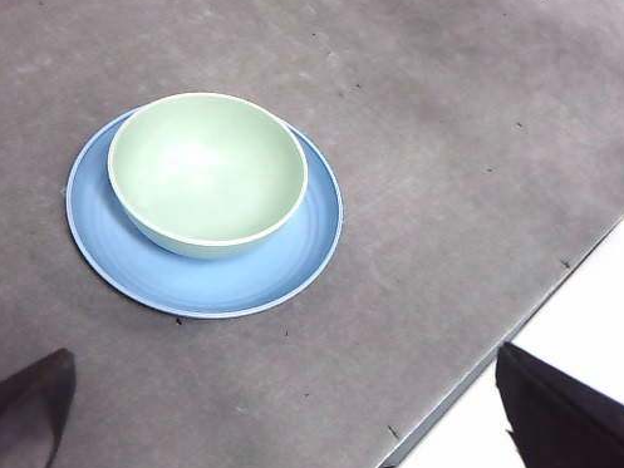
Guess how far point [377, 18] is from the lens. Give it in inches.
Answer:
Around 24.6 inches.
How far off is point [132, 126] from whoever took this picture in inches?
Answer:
Around 15.7 inches.
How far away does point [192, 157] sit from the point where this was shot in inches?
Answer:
Around 18.0 inches.
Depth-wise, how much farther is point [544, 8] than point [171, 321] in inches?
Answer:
Around 12.8 inches.
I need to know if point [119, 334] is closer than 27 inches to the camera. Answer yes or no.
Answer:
Yes.
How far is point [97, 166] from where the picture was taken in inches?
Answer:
Around 16.7 inches.
